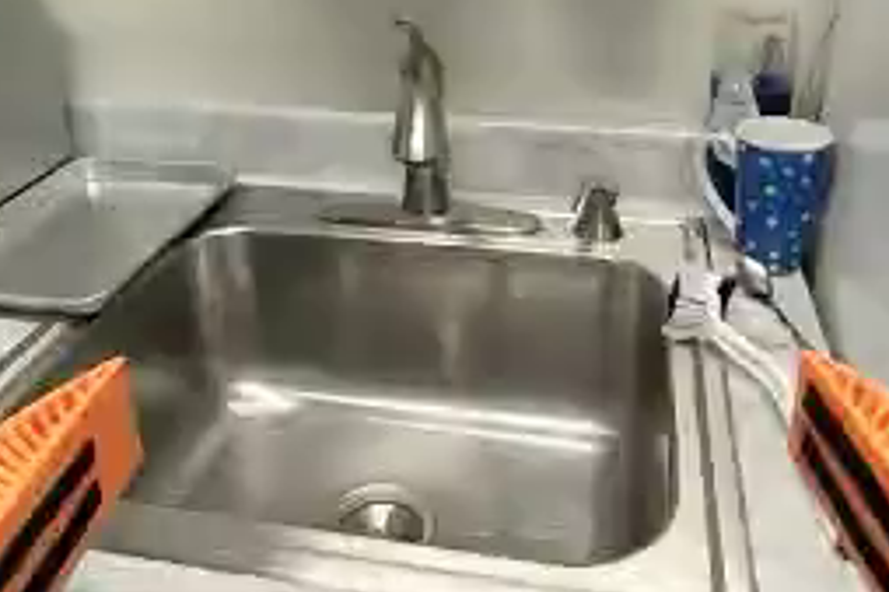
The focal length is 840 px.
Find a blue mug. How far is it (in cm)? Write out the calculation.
Location: (785, 155)
Endpoints: (782, 120), (782, 271)
Size in pixels = 271 - 120 = 151 px
True size ≈ 14.9 cm
Distance = focal length × true size / size in pixels = 840 × 14.9 / 151 = 82.9 cm
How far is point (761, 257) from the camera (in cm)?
83.3
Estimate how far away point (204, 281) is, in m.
0.951
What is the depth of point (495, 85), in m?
1.000
